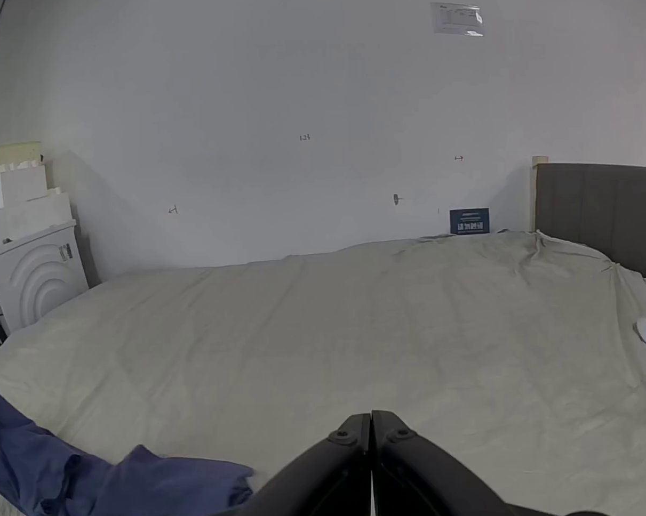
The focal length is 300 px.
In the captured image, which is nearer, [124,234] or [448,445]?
[448,445]

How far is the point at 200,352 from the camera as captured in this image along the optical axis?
0.541 metres

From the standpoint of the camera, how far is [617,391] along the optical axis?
0.239 m

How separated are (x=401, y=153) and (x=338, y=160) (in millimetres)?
251

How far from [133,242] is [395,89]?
4.517ft

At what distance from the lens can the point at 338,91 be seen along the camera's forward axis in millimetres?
1091

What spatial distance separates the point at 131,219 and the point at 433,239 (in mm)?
1390

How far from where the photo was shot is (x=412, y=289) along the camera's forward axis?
0.679m

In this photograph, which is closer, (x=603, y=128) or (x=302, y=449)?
(x=302, y=449)

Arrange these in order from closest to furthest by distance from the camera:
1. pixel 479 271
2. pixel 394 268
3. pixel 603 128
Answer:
pixel 479 271 → pixel 394 268 → pixel 603 128

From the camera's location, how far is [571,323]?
0.406 meters

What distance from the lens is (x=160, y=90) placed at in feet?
3.772

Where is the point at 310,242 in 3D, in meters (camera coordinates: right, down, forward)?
(-0.051, -0.065, 1.256)

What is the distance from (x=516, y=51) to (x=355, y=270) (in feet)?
3.877

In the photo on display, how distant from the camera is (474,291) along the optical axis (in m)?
0.607

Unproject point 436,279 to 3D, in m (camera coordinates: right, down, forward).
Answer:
(0.281, 0.051, 0.714)

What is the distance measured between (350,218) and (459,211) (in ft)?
1.489

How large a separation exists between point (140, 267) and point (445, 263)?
139.5 cm

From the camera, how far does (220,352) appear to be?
1.742ft

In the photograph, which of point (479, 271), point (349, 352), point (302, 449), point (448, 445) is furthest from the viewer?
point (479, 271)

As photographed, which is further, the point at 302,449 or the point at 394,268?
the point at 394,268

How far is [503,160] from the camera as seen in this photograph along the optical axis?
1074 millimetres

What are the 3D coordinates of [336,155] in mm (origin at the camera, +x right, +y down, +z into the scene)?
(44, -403, 1161)
